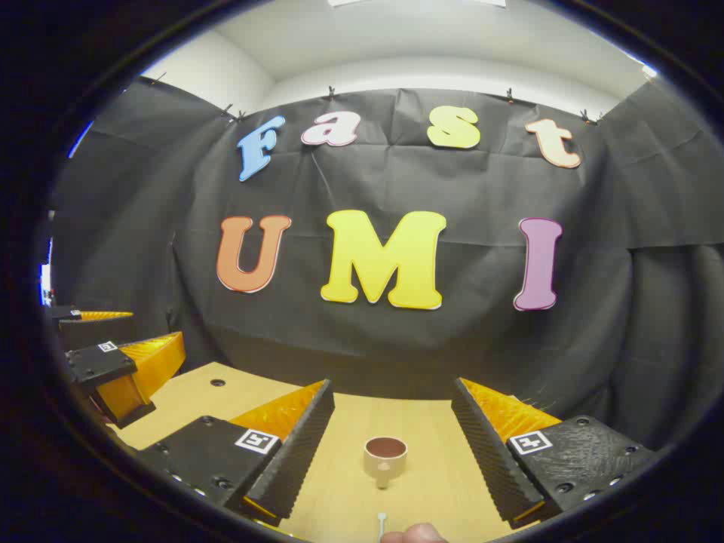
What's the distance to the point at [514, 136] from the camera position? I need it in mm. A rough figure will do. around 649 millimeters
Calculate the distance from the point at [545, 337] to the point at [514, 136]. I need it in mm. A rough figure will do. around 841 millimeters
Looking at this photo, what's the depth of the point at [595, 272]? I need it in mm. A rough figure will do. around 510 millimeters
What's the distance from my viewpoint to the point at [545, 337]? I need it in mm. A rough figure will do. around 550 millimeters
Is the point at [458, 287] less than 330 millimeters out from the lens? no
